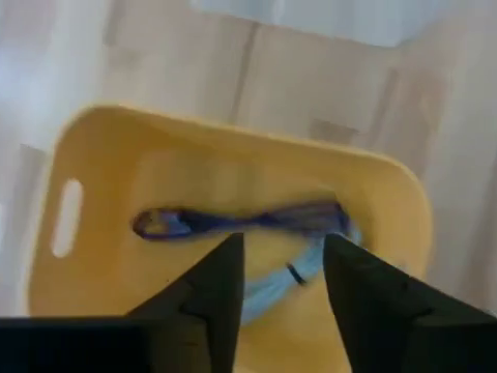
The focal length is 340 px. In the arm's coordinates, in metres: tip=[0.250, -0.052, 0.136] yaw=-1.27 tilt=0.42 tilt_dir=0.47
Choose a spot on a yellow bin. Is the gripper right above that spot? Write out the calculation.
Yellow bin: pixel (128, 176)
Where the gripper would land: (283, 227)
Offset right in the image ≈ -0.112 m
Offset up in the image ≈ 0.037 m
Image right, in the arm's axes = (cos(yaw), sin(yaw)) = (cos(-1.27), sin(-1.27)) = (0.296, -0.955)
Image up, in the arm's axes = (-sin(yaw), cos(yaw)) = (0.955, 0.296)
Move = offset right * image right + offset up * image up = -0.112 * (0.296, -0.955) + 0.037 * (0.955, 0.296) = (0.002, 0.118) m
Goal = tip + move = (0.250, -0.052) + (0.002, 0.118) = (0.252, 0.066) m
Length of the move = sqrt(0.002^2 + 0.118^2) = 0.118 m
Lined up (within 0.02 m)? 0.118 >= 0.02, so no
